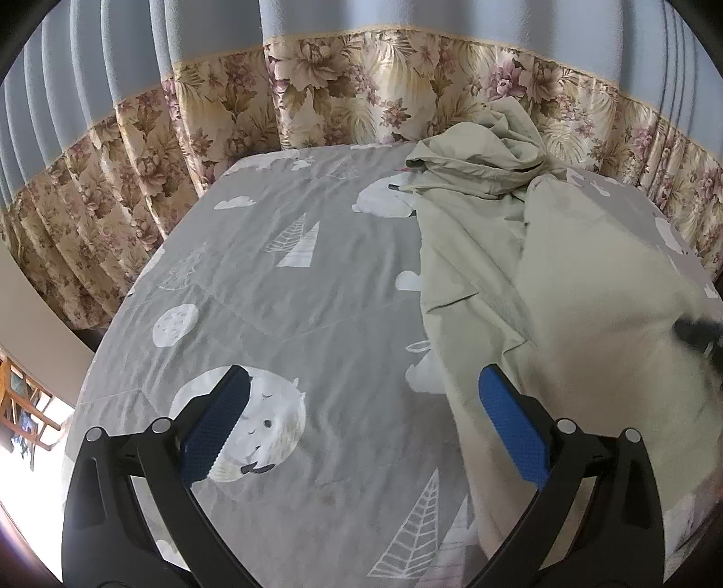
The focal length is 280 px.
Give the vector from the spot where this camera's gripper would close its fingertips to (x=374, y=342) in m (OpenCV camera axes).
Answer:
(0.010, 0.005, 0.078)

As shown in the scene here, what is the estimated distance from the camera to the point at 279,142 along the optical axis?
604 mm

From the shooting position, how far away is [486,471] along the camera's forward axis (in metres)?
0.124

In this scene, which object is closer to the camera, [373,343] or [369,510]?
[369,510]

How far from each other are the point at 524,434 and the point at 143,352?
29.9 centimetres

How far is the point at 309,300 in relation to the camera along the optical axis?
0.240m

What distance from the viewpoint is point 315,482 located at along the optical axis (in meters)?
0.141

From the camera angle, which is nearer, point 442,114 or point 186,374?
point 186,374

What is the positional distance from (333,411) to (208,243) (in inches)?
10.37

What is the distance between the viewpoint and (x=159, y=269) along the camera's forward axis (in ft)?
0.942

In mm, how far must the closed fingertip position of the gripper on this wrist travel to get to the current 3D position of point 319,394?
70

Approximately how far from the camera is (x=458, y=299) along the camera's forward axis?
0.675 feet

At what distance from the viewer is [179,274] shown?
0.906ft

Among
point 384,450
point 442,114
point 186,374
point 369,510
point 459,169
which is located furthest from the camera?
point 442,114

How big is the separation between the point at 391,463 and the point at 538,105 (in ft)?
2.444

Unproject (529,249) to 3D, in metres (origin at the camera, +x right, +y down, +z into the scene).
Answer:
(0.140, -0.033, 0.201)

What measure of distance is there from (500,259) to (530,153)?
162 mm

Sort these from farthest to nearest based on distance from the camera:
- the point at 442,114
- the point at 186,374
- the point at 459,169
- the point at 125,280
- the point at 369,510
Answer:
1. the point at 125,280
2. the point at 442,114
3. the point at 459,169
4. the point at 186,374
5. the point at 369,510

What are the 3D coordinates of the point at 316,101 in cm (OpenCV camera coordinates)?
(-9.3, -38.9, 47.7)

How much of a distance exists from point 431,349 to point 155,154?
0.761 m

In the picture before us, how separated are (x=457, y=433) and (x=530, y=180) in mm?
295

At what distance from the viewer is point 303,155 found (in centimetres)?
47.9

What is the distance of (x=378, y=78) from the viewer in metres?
0.408

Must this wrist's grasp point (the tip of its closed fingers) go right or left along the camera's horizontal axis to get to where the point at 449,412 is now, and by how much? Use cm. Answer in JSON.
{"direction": "right", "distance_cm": 5.9}

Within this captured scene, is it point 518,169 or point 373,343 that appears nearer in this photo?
point 373,343

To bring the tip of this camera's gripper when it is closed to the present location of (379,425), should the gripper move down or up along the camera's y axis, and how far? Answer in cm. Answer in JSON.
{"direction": "down", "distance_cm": 5.3}

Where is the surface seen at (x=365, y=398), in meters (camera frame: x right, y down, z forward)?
(0.003, 0.073, 0.179)
